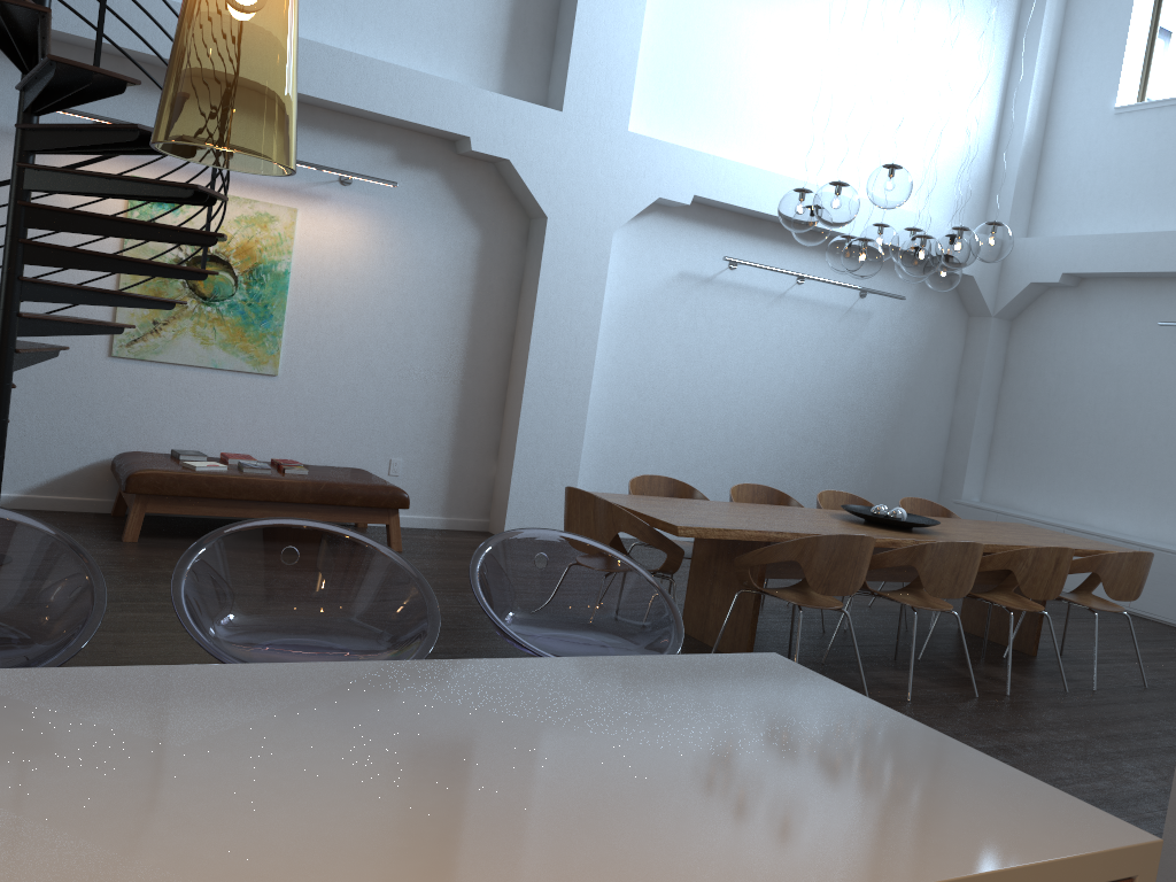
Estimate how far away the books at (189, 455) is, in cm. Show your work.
Edge pixels: (170, 454), (207, 456)
Actual size ~ 25.1 cm
Size in pixels = sqrt((207 - 170)**2 + (456 - 454)**2) = 37 px
Focal length ~ 1020 px
Distance = focal length * actual size / size in pixels = 1020 * 25.1 / 37 = 691.9 cm
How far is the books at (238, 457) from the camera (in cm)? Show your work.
Edge pixels: (219, 457), (256, 460)
Actual size ~ 25.1 cm
Size in pixels = sqrt((256 - 219)**2 + (460 - 457)**2) = 37 px
Distance = focal length * actual size / size in pixels = 1020 * 25.1 / 37 = 691.9 cm
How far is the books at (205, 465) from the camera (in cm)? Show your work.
Edge pixels: (183, 466), (227, 467)
Actual size ~ 28.4 cm
Size in pixels = sqrt((227 - 183)**2 + (467 - 466)**2) = 44 px
Distance = focal length * actual size / size in pixels = 1020 * 28.4 / 44 = 658.4 cm
